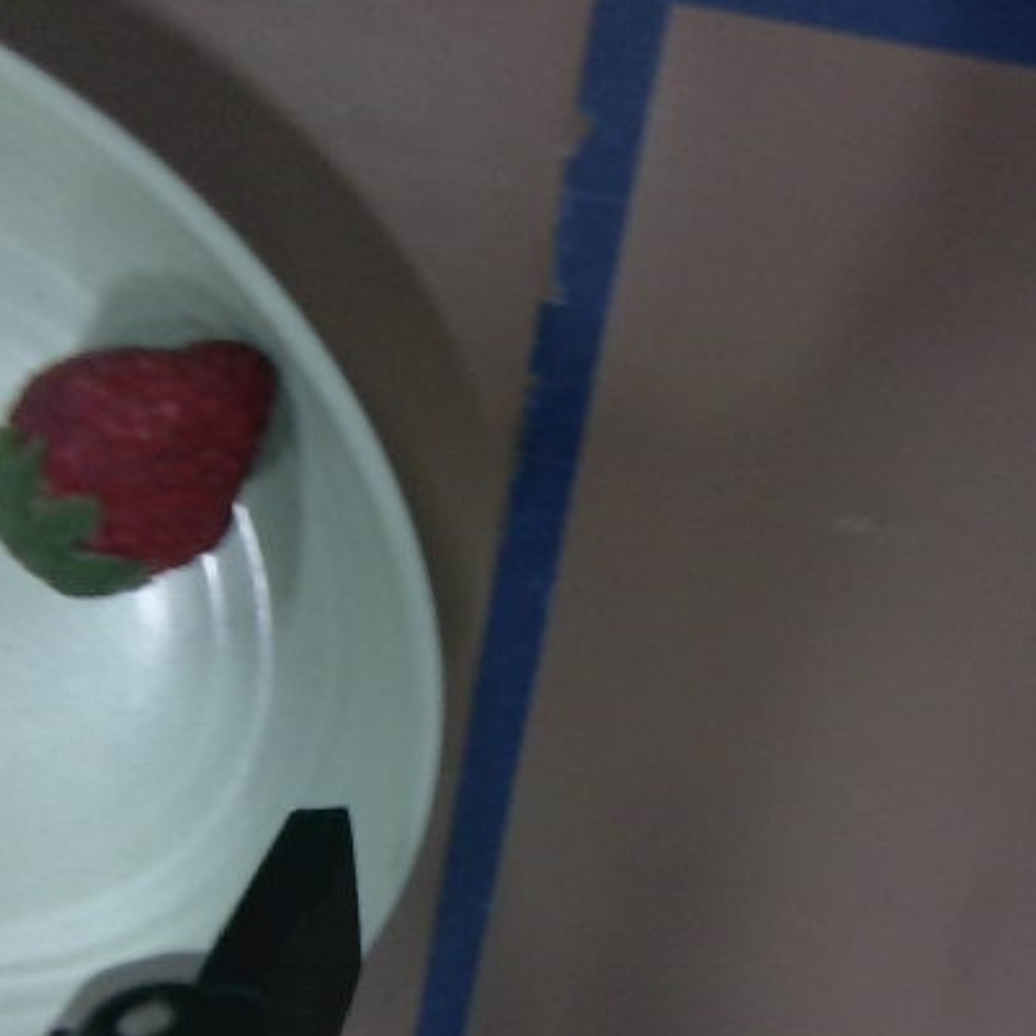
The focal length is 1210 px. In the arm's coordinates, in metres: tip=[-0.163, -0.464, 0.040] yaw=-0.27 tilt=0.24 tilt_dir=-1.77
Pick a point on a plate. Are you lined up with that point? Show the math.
Plate: at (42, 787)
Going straight down, the gripper lands at: (696, 677)
Error right in the picture: about -0.108 m
Error up in the picture: about -0.014 m
Picture right, in the arm's axes = (cos(yaw), sin(yaw)) = (cos(-0.27), sin(-0.27)) = (0.964, -0.267)
Picture up, in the arm's axes = (-sin(yaw), cos(yaw)) = (0.267, 0.964)
Move = error right * picture right + error up * picture up = -0.108 * (0.964, -0.267) + (-0.014) * (0.267, 0.964) = (-0.108, 0.015) m
Target = tip + move = (-0.163, -0.464) + (-0.108, 0.015) = (-0.271, -0.449) m
Length of the move = sqrt((-0.108)^2 + 0.015^2) = 0.109 m
Lined up (within 0.02 m)? 0.109 >= 0.02, so no
